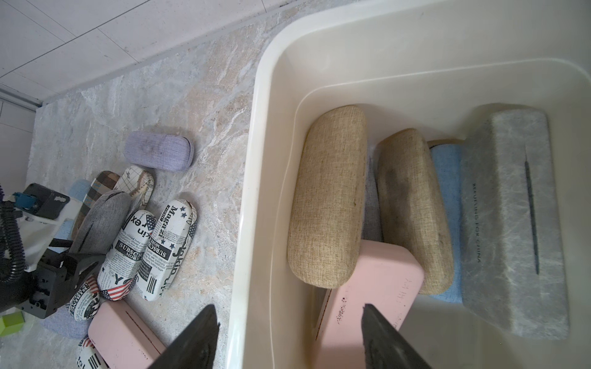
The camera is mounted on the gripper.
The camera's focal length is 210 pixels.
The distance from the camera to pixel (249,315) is 133mm.
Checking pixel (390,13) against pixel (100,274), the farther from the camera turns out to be pixel (100,274).
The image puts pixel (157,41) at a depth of 430mm.
